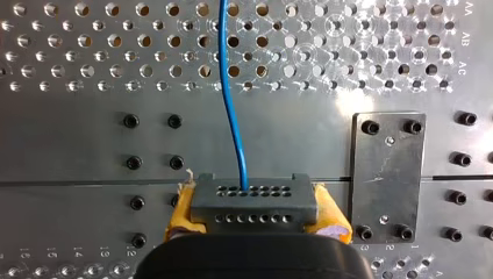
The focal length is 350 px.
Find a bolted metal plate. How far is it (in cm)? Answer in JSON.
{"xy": [387, 131], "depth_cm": 25.2}
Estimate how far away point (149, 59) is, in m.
0.24
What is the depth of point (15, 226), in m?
0.26
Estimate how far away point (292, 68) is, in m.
0.25
